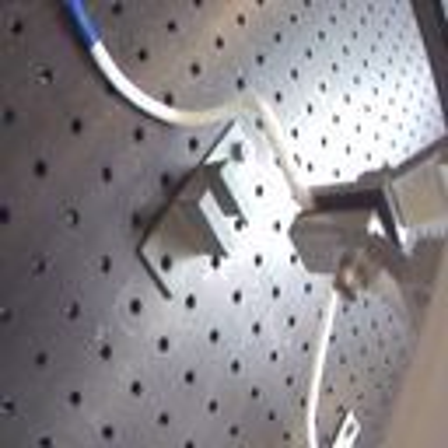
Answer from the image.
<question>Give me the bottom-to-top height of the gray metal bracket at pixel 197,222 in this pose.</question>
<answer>roughly 1.1 in</answer>
